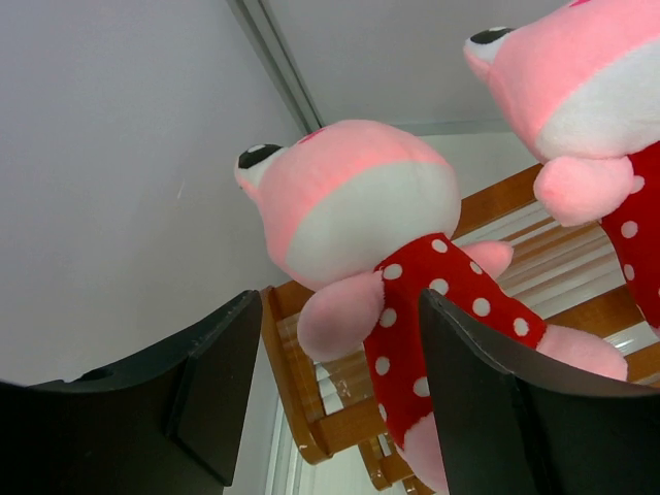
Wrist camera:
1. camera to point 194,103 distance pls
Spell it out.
thirty-eight centimetres
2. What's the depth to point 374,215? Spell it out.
eighteen centimetres
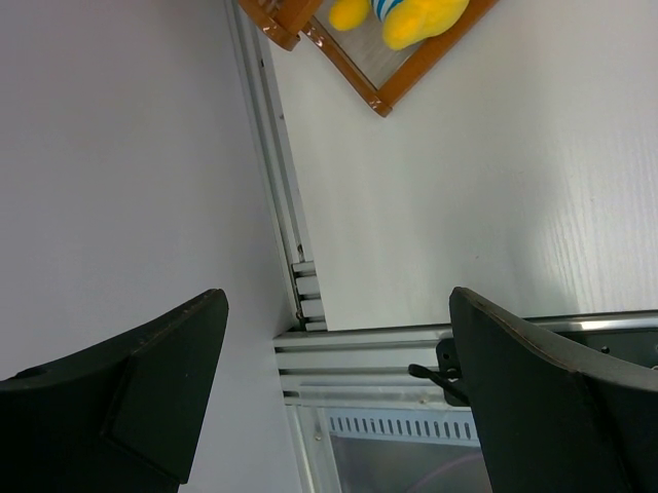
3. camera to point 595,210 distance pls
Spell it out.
thirty-four centimetres
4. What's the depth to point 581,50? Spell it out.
thirty-three centimetres
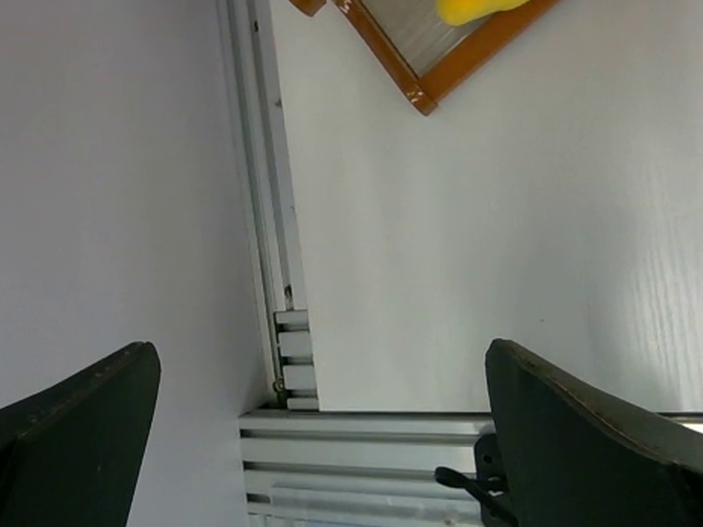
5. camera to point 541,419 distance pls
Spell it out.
eleven centimetres
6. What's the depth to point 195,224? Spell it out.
fifty-one centimetres
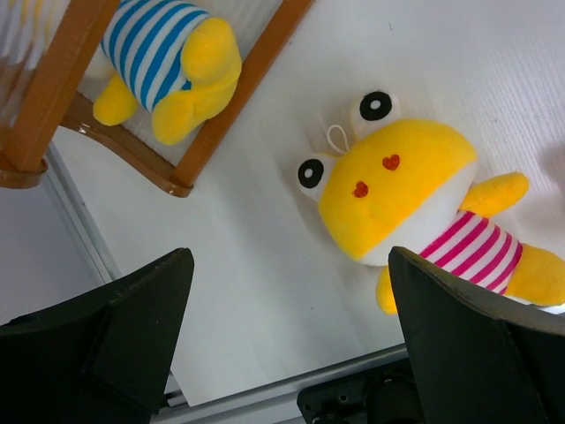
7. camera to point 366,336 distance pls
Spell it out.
thirty-four centimetres
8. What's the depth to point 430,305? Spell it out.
ten centimetres
